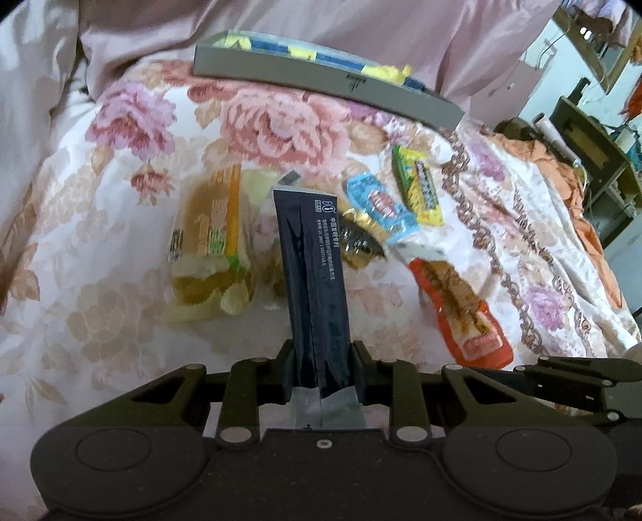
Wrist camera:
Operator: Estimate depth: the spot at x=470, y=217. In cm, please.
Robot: 39.0 centimetres
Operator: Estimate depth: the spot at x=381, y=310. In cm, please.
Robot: 22.0 centimetres
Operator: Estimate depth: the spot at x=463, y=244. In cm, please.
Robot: 35.1 centimetres
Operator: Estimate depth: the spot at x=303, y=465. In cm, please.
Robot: 5.2 centimetres
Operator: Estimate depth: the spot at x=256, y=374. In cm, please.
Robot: 9.0 centimetres
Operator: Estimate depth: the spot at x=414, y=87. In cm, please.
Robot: 43.4 centimetres
